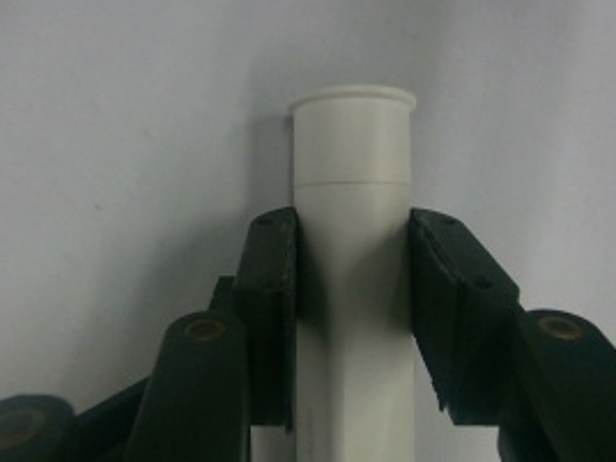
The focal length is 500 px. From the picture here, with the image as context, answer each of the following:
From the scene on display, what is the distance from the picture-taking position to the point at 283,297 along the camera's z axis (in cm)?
6.8

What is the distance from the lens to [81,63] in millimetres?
96

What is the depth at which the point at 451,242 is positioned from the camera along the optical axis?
0.083 meters

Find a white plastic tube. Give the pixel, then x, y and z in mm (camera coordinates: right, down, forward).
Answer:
(350, 164), at (7, -11, 85)

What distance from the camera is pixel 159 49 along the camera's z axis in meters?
0.102

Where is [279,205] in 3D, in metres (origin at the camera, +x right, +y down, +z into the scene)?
(-0.006, -0.006, 0.112)

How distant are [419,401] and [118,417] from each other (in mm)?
81

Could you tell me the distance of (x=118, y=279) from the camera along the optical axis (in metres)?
0.096

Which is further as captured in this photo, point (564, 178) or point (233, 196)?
point (564, 178)

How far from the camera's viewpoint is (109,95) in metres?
0.098

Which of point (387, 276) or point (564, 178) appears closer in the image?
point (387, 276)

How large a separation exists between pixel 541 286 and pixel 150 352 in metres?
0.111

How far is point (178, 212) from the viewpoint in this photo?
0.102 m

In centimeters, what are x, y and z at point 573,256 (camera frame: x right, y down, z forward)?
(8.2, 0.8, 15.4)

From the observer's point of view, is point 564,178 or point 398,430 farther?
point 564,178

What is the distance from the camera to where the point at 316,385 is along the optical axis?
0.087 meters

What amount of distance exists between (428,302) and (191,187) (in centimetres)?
5.3
